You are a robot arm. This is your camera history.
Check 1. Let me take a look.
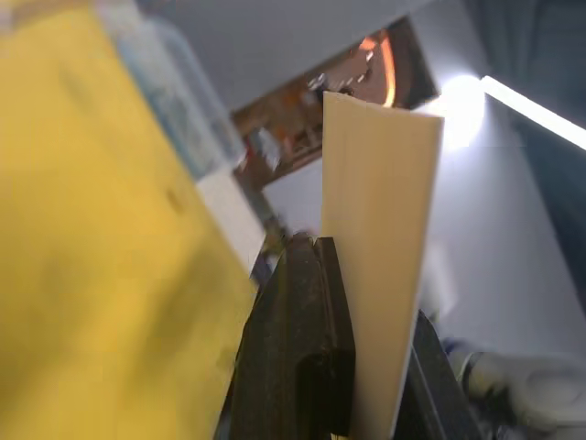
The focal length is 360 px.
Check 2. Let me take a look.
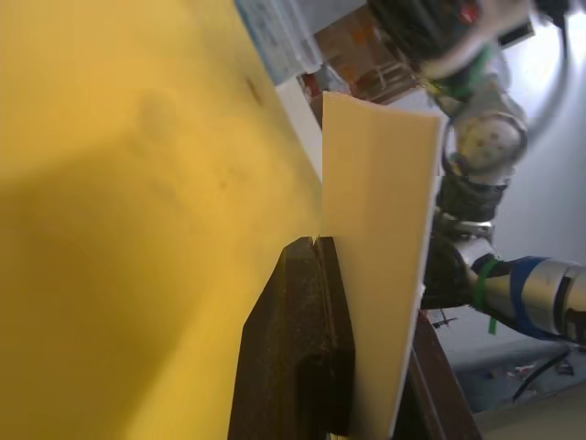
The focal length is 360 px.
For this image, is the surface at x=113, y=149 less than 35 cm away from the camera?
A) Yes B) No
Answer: A)
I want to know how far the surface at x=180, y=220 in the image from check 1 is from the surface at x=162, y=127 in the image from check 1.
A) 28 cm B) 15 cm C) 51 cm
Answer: B)
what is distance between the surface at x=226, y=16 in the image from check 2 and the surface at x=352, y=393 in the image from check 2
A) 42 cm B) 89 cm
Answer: A)
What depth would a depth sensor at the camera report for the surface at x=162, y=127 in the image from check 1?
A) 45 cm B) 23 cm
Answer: A)
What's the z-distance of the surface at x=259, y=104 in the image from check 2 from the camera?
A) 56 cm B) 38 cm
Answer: B)
